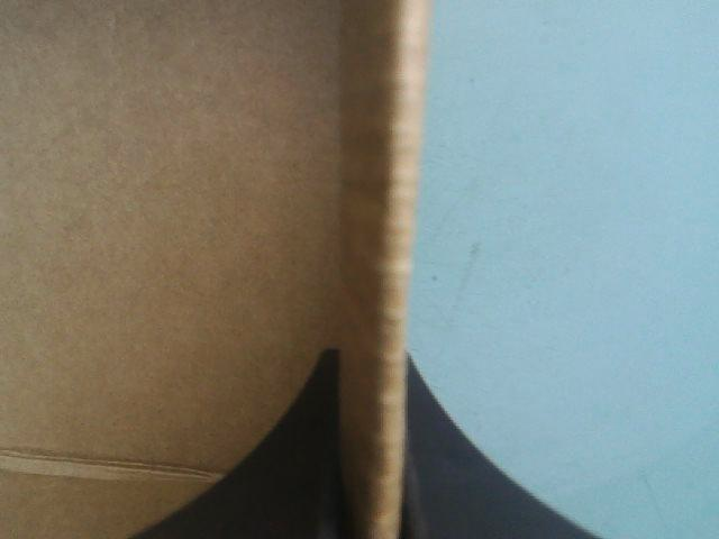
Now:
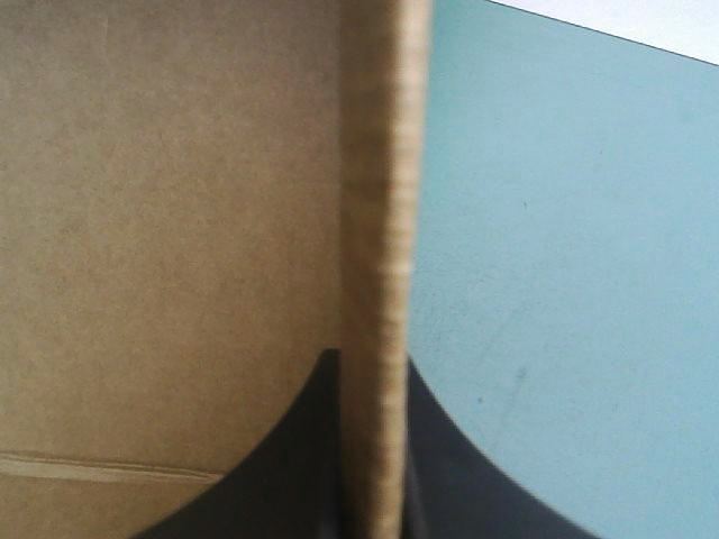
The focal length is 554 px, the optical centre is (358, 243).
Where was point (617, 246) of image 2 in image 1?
[563, 117]
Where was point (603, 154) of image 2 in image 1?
[547, 24]
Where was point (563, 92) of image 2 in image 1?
out of view
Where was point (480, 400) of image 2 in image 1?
[435, 277]
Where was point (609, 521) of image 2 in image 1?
[566, 378]
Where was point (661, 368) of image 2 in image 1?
[609, 232]
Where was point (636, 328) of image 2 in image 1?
[584, 195]
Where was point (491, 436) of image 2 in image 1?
[448, 310]
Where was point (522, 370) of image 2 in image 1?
[476, 244]
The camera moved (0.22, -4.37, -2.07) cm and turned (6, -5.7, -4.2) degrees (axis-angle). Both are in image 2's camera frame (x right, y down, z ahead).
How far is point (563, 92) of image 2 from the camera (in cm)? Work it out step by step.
Match in image 1: out of view, so can't triangulate
Estimated depth ≈ 53.0 cm
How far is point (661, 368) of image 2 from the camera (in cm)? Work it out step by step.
Match in image 1: (609, 232)
Lens distortion: small
Without the rotation = (609, 232) rotated by (-6, 5.7, 4.2) degrees = (678, 313)
Parallax in y = 313 - 368 = -55 px
Pixels from centre = 313 - 243 = 70 px
Depth = (focal length × move down - pixels from centre × move ahead) / parallax = (554 × (-4.37) - 70 × (-2.07)) / (-55) = (-2420.98 - (-144.9)) / (-55) = -2276.08 / (-55) = 41.4 cm
